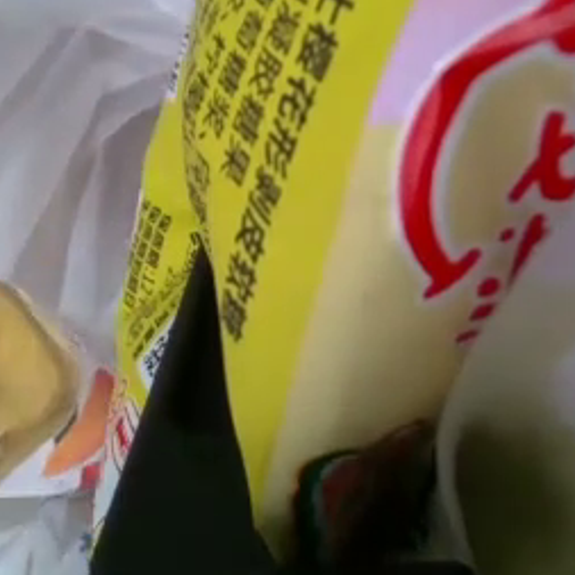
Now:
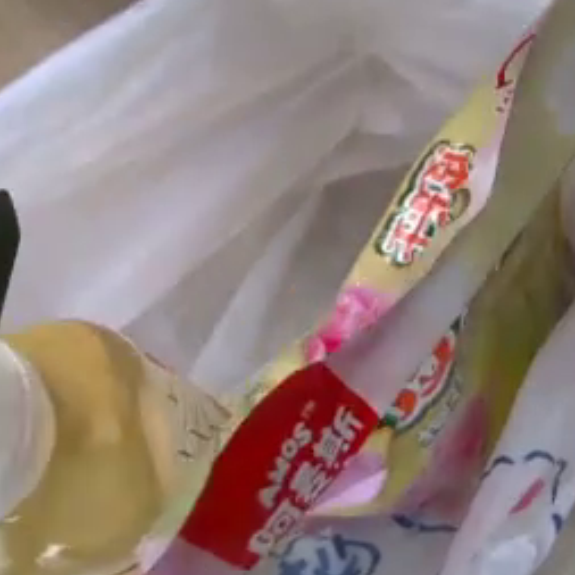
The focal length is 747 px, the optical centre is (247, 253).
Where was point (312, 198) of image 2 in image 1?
[94, 156]
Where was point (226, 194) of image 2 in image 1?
[22, 176]
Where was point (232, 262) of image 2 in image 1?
[50, 228]
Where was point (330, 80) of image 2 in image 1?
[70, 59]
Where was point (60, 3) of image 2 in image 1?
out of view
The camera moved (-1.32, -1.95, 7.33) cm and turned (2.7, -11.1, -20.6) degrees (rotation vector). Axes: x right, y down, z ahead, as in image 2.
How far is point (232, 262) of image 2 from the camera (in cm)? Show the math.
Match in image 1: (50, 228)
Lens distortion: small
With the camera's turn undone = (50, 228) rotated by (-2.7, 11.1, 20.6) degrees = (211, 223)
Parallax in y = 223 - 262 = -39 px
Pixels from centre = 223 - 253 = -30 px
Depth = (focal length * move down - pixels from centre * move ahead) / parallax = (747 * (-1.95) - (-30) * 7.33) / (-39) = (-1456.65 - (-219.9)) / (-39) = -1236.75 / (-39) = 31.7 cm
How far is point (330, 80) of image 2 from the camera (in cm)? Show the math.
Match in image 1: (70, 59)
Lens distortion: small
With the camera's turn undone = (70, 59) rotated by (-2.7, 11.1, 20.6) degrees = (286, 76)
Parallax in x = 286 - 330 = -44 px
Pixels from centre = 286 - 247 = 39 px
Depth = (focal length * move right - pixels from centre * move ahead) / parallax = (747 * (-1.32) - 39 * 7.33) / (-44) = (-986.04 - 285.87) / (-44) = -1271.91 / (-44) = 28.9 cm
